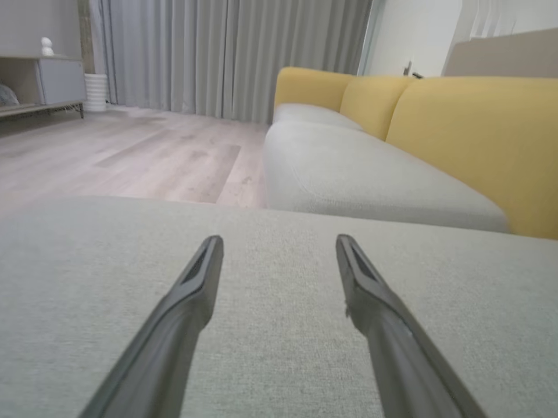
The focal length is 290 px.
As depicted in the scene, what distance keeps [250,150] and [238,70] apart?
1617mm

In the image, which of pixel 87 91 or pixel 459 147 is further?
pixel 87 91

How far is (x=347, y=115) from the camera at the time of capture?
2389 millimetres

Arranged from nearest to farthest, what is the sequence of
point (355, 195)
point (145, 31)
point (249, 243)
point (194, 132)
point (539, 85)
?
point (249, 243) → point (355, 195) → point (539, 85) → point (194, 132) → point (145, 31)

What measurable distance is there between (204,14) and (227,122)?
117.9 centimetres

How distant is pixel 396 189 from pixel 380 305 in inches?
25.96

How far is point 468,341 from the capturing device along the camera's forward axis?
22.1cm

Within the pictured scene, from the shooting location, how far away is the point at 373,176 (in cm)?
71.7

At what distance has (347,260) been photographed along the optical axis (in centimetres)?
9.0

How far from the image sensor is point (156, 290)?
23.4 cm

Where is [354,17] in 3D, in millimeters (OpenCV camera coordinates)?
(832, -2122, 3178)

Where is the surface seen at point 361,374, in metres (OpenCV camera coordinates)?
(0.056, 0.112, 0.186)

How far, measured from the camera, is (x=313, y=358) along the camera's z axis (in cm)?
19.3

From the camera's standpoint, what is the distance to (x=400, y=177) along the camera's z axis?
73.8 cm

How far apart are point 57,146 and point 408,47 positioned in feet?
8.237

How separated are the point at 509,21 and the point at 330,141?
1369 mm

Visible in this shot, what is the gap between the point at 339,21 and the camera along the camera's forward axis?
10.453 ft

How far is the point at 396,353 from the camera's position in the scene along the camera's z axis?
6.0cm

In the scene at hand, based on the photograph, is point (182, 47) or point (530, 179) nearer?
point (530, 179)

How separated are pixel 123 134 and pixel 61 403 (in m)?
2.426

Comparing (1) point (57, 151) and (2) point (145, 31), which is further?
(2) point (145, 31)

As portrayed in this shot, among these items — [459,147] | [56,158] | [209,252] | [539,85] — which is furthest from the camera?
[56,158]

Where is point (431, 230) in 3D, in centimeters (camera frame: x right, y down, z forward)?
(23.6, 3.4, 43.6)
